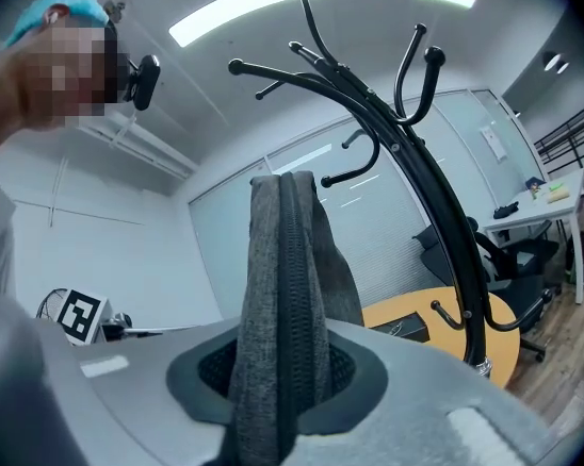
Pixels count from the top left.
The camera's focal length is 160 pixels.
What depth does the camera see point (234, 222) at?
Its depth is about 154.8 cm.
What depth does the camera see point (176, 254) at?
Its depth is about 143.1 cm.
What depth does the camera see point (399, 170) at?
Its depth is about 130.6 cm.
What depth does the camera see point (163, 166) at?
Its depth is about 135.8 cm.
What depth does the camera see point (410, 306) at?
Its depth is about 77.3 cm.
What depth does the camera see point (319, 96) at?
Its depth is about 151.7 cm.
